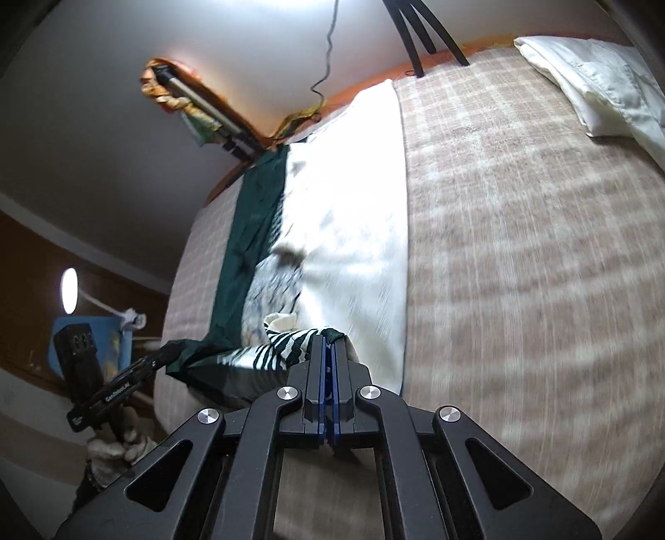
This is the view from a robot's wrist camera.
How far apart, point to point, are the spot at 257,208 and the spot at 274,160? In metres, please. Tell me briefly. Somewhere around 0.087m.
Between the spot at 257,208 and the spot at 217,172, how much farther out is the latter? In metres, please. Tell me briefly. The spot at 217,172 is 0.217m farther back.
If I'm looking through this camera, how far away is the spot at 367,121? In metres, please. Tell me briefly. It's 0.292m away.
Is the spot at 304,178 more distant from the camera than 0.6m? No.
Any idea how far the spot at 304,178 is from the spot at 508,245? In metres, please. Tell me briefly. roughly 0.274m
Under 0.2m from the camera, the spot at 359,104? No.
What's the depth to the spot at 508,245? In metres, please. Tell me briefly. It's about 0.151m away.
